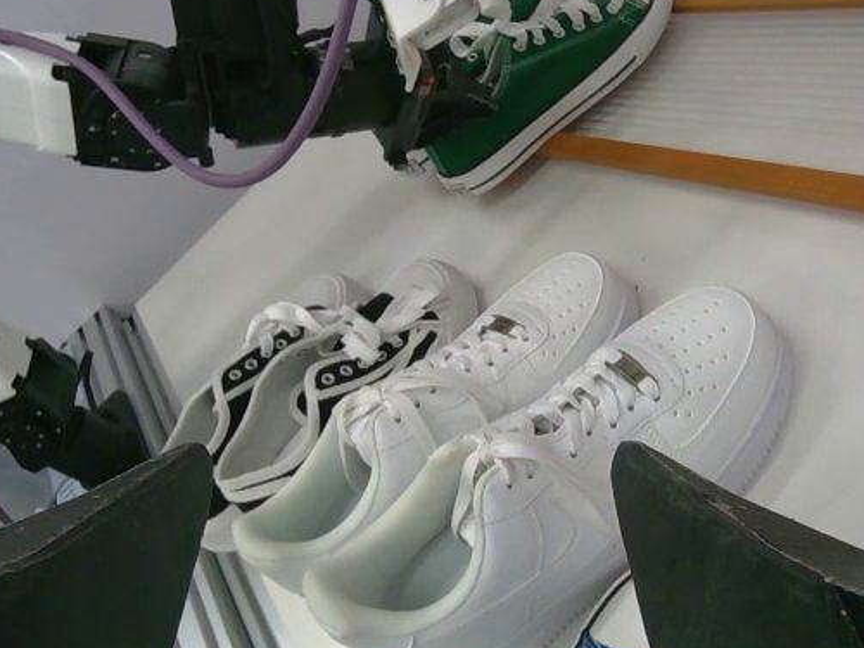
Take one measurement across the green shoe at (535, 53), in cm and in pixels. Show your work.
Real size: about 9.1 cm
Endpoints: (510, 22), (582, 111)
Size in pixels = sqrt((582 - 510)^2 + (111 - 22)^2) = 114 px
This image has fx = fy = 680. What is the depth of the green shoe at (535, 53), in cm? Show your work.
Depth = focal length * real size / size in pixels = 680 * 9.1 / 114 = 54.3 cm
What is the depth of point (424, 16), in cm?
37.9
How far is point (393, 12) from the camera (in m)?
0.383
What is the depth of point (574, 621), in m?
0.353
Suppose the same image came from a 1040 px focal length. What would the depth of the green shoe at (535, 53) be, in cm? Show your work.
Depth = focal length * real size / size in pixels = 1040 * 9.1 / 114 = 83.0 cm
